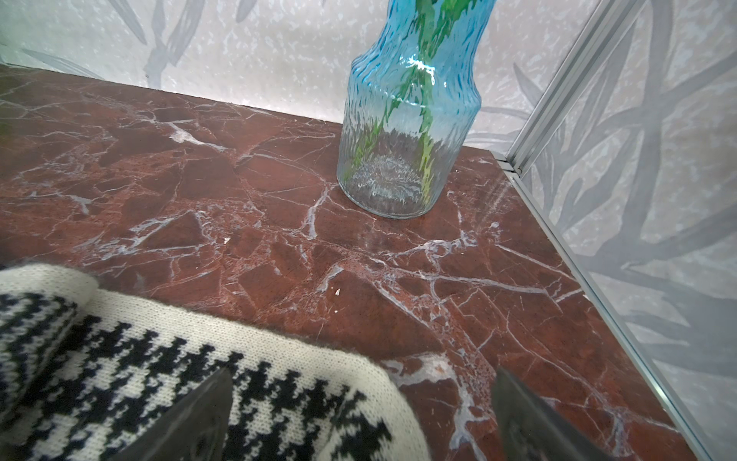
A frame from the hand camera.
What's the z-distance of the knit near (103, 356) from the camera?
5.8 inches

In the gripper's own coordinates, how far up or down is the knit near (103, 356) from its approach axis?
Down by 1.5 inches

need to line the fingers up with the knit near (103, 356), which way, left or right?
Left

